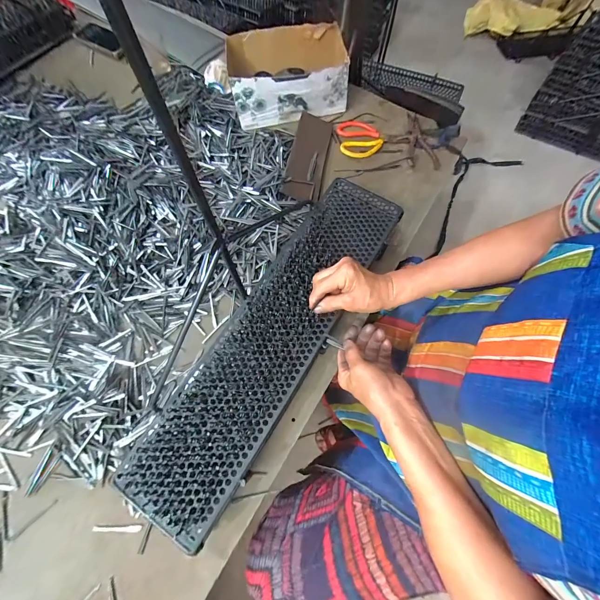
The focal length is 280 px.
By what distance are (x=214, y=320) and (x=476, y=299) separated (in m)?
0.418

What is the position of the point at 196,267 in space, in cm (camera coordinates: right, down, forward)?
(-20.1, -6.3, 54.2)

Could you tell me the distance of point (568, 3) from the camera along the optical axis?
1.441 metres

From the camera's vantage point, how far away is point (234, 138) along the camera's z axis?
2.285 feet

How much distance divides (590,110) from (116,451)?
1966 mm

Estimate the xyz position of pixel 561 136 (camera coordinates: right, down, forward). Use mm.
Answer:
(1204, -750, 1287)

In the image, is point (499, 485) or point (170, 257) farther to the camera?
point (170, 257)

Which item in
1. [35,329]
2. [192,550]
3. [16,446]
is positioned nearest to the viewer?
[192,550]

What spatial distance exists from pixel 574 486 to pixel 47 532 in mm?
611

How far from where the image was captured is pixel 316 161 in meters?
0.644

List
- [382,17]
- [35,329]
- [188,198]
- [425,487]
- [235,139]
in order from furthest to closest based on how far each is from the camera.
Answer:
[382,17]
[235,139]
[188,198]
[35,329]
[425,487]

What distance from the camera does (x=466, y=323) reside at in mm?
341

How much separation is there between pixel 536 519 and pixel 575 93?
1.724 meters

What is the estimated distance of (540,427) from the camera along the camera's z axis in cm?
19.5

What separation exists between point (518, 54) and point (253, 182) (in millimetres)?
1917

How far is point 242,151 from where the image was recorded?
669 millimetres

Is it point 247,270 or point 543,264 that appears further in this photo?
point 247,270

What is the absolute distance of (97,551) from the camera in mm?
387

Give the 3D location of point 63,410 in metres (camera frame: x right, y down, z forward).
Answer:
(-0.379, 0.176, 0.447)

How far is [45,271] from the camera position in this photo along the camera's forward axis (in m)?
0.527

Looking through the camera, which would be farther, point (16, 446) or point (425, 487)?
point (16, 446)

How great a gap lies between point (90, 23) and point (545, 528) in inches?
61.58

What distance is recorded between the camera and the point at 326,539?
1.176 feet
